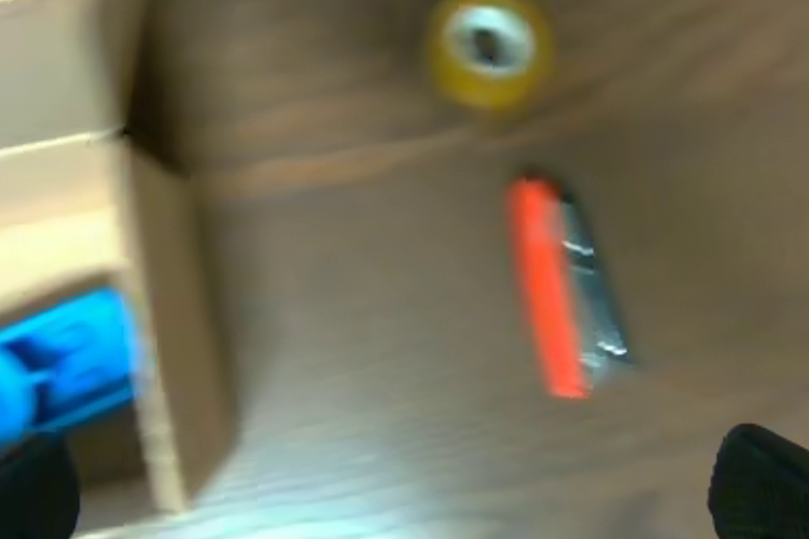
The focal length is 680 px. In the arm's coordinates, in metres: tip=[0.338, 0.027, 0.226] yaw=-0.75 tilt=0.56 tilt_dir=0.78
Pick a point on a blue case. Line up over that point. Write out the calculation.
Blue case: at (30, 380)
Going straight down, the gripper lands at: (373, 367)
Offset right in the picture ~ -0.155 m
Offset up in the picture ~ -0.005 m
Picture right, in the arm's axes = (cos(yaw), sin(yaw)) = (cos(-0.75), sin(-0.75)) = (0.732, -0.682)
Picture up, in the arm's axes = (-sin(yaw), cos(yaw)) = (0.682, 0.732)
Move = offset right * picture right + offset up * picture up = -0.155 * (0.732, -0.682) + (-0.005) * (0.682, 0.732) = (-0.117, 0.102) m
New position = tip + move = (0.338, 0.027) + (-0.117, 0.102) = (0.221, 0.129) m
Distance to move = sqrt((-0.117)**2 + 0.102**2) = 0.155 m
Lined up already (within 0.02 m)? 0.155 >= 0.02, so no
